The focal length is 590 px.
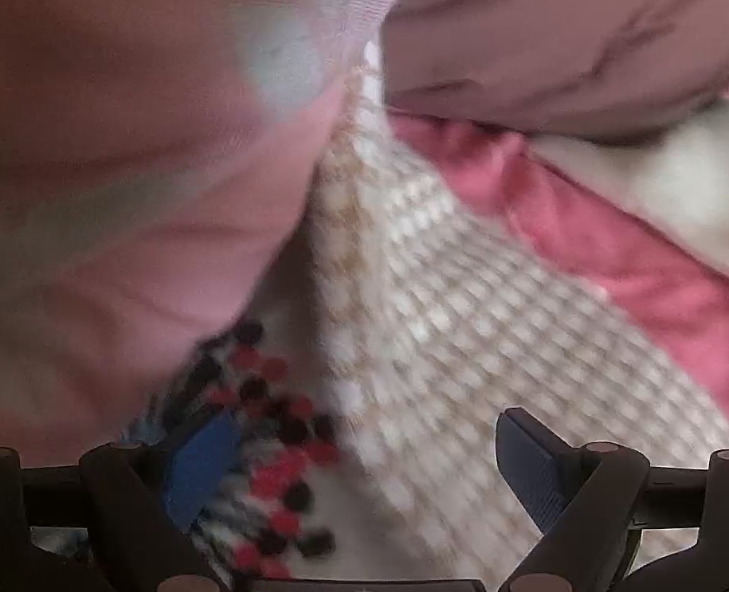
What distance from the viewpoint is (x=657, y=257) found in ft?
0.93

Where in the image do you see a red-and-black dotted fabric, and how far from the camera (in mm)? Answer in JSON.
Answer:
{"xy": [276, 431], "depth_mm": 185}

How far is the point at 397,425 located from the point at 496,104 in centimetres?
17.7

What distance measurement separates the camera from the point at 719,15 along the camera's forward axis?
0.24 m

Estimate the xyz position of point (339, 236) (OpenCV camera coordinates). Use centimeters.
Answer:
(-0.7, -1.7, 17.0)

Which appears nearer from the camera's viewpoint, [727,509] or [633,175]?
[727,509]

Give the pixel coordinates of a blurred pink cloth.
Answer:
(43,32)

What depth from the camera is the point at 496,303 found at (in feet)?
0.76

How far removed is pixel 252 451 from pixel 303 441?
0.02 metres

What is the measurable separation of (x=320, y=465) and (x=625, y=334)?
13.9cm

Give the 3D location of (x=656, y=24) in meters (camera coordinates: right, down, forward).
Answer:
(0.137, -0.126, 0.236)

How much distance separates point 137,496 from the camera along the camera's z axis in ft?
0.27

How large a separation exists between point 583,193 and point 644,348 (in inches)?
4.10

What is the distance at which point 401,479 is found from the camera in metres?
0.18

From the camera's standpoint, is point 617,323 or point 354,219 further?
point 617,323

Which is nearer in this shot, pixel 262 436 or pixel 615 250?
pixel 262 436

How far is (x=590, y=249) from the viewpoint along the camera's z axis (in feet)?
0.91

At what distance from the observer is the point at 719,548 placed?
63 mm

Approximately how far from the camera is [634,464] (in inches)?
3.61
